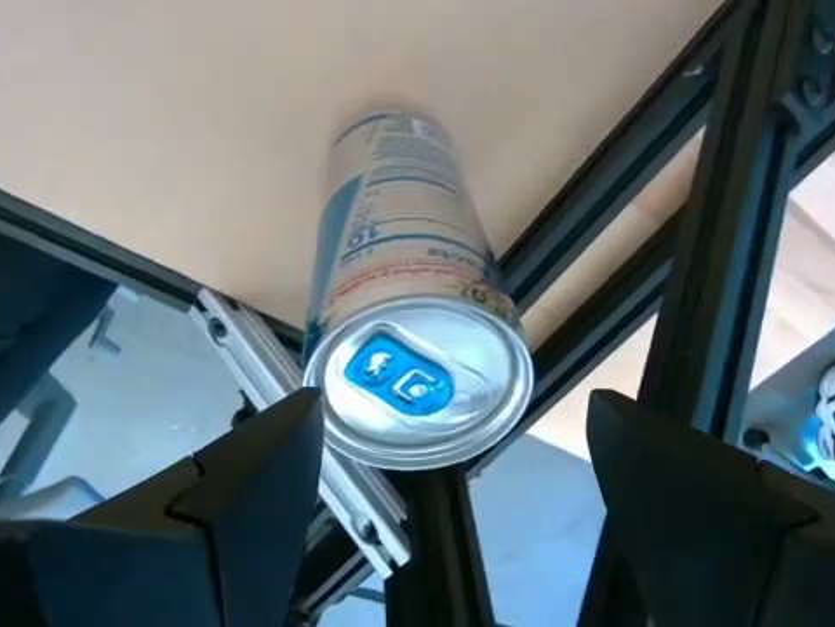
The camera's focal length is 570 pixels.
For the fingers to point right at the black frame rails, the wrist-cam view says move up.
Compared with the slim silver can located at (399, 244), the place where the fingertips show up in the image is lower.
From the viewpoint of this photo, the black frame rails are 22 cm away.
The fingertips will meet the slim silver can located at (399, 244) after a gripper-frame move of 1 cm to the left, 2 cm up and 3 cm forward.
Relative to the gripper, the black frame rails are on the right.
